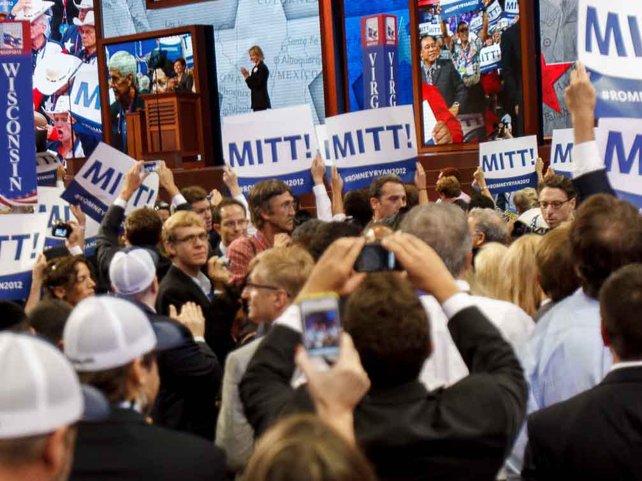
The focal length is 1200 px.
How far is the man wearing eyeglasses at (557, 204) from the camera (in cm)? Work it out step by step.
Endpoints: (555, 173), (555, 228)
Actual span ≈ 28.6 cm
Span in pixels = 228 - 173 = 55 px
Depth = focal length × actual span / span in pixels = 1200 × 28.6 / 55 = 624.0 cm
